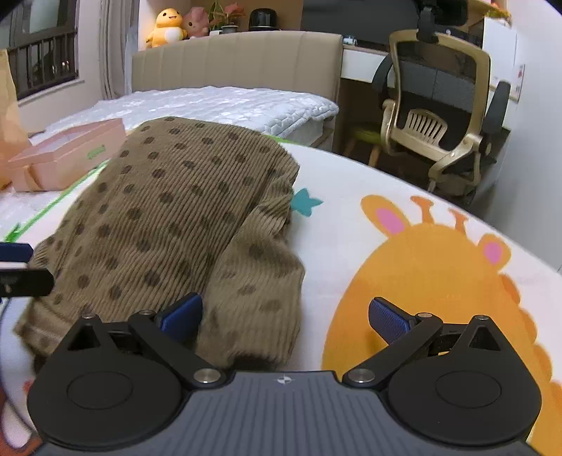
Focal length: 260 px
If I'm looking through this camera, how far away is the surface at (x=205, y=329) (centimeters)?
11.6
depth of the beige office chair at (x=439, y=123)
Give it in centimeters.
83.2
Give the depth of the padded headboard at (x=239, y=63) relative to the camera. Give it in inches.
45.9
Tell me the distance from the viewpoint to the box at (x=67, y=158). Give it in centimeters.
28.7
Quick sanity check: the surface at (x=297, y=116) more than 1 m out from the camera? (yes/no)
No
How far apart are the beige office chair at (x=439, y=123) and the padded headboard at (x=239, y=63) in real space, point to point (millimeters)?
1039
